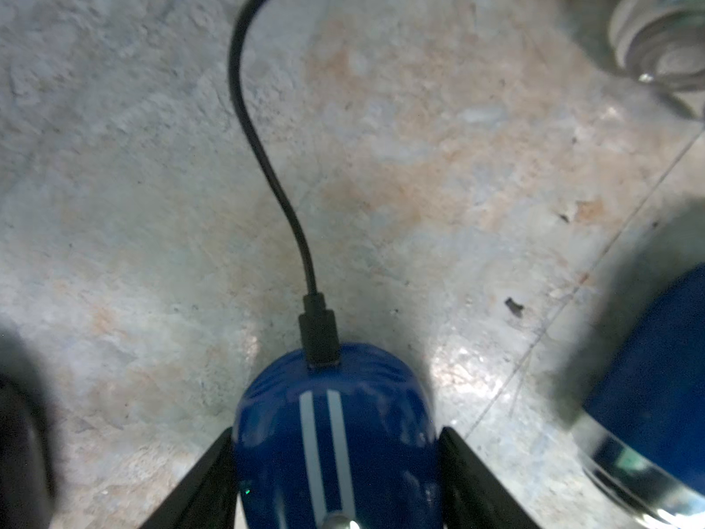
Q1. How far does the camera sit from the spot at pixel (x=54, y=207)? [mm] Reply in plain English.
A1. The camera is 85 mm from the spot at pixel (x=54, y=207).

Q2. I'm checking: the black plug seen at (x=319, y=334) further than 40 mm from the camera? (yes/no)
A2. yes

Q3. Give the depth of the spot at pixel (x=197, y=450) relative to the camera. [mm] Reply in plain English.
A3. About 102 mm from the camera.

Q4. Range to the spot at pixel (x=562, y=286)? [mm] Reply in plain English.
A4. Estimated at 95 mm.

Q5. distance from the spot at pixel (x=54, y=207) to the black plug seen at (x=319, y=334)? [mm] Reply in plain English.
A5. Looks like 88 mm.

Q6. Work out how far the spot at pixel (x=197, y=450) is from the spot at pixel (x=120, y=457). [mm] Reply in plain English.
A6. roughly 29 mm

